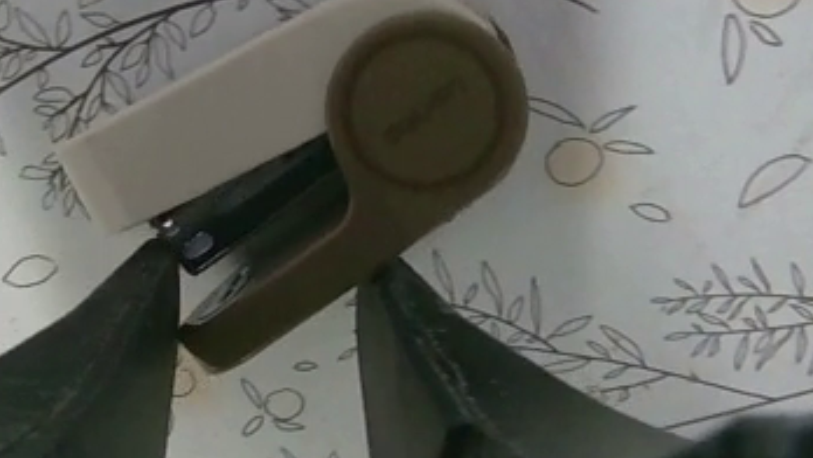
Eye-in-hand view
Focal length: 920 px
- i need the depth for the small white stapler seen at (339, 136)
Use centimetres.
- 12.3 centimetres
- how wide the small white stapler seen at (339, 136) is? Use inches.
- 1.4 inches
